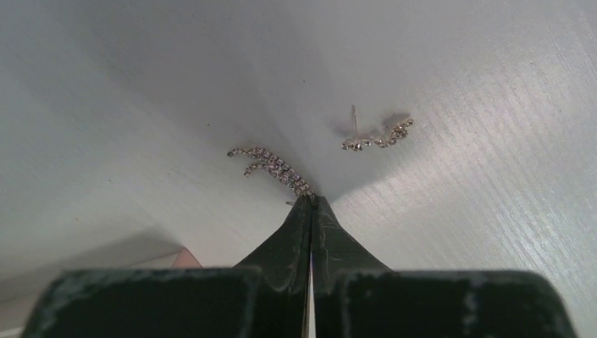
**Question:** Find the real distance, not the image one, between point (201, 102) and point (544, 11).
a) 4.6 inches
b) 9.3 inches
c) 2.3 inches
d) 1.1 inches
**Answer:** a)

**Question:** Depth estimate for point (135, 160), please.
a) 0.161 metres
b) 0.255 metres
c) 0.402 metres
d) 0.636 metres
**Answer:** a)

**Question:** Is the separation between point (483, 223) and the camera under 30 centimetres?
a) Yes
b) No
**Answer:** a)

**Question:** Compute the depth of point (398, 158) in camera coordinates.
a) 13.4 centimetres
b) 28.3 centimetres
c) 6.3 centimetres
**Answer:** a)

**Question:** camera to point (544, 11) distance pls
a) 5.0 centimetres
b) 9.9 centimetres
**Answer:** b)

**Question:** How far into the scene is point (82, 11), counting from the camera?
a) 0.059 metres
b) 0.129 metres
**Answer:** b)

